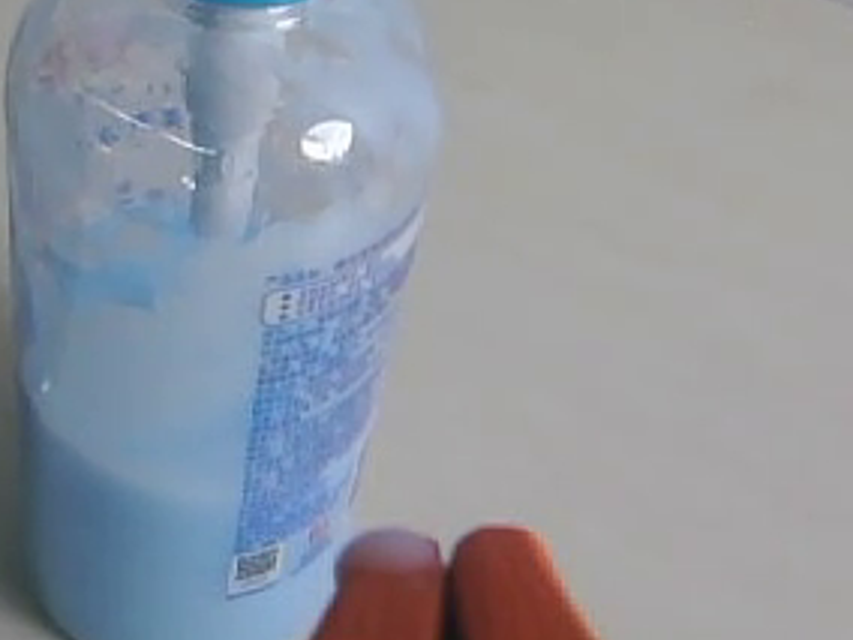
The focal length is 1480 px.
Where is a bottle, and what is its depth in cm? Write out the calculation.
Location: (223, 103)
Edges: (10, 120), (440, 120)
Span in pixels = 440 - 10 = 430 px
Physical span ~ 8.1 cm
Distance from the camera = focal length * physical span / span in pixels = 1480 * 8.1 / 430 = 27.9 cm
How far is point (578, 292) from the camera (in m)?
0.493
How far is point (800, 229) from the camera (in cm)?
53.3
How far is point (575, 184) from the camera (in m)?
0.531
